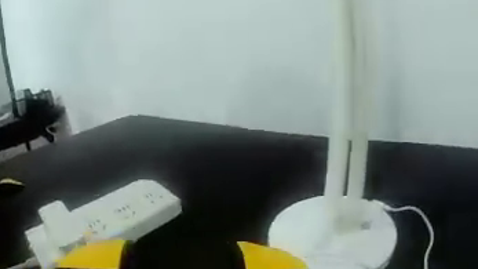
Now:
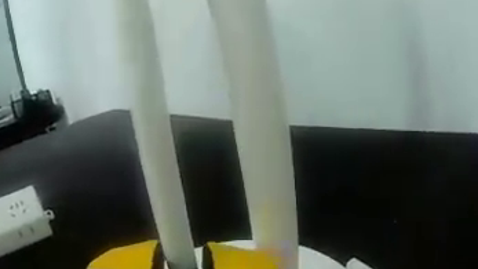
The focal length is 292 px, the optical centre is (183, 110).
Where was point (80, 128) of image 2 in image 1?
[115, 131]
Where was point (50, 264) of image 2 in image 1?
[197, 230]
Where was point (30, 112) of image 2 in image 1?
[31, 111]
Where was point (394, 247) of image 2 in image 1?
[389, 197]
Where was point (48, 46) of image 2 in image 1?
[53, 48]
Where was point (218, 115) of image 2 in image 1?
[246, 125]
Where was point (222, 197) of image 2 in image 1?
[287, 179]
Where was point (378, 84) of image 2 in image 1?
[369, 111]
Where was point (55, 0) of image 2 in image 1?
[71, 6]
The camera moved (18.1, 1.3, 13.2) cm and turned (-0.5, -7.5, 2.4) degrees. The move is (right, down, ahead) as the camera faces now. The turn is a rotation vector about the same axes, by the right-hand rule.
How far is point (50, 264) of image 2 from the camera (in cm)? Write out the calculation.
Same point in image 1: (197, 230)
Lens distortion: too large to triangulate
Estimated depth ≈ 20.4 cm
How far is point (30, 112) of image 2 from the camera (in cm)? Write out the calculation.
Same point in image 1: (31, 111)
Lens distortion: too large to triangulate
Estimated depth ≈ 136.6 cm
